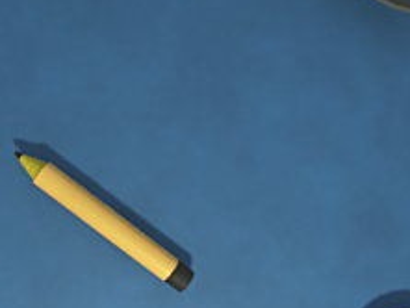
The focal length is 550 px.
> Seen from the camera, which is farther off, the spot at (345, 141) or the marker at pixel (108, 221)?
The spot at (345, 141).
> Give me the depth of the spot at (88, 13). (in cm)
39.1 centimetres.
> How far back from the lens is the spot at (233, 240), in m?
0.394 metres.
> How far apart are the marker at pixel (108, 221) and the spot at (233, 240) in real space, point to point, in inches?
3.6 inches.
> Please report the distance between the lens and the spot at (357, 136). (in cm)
41.9 centimetres.
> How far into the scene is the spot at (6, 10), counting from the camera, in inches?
15.0 inches.
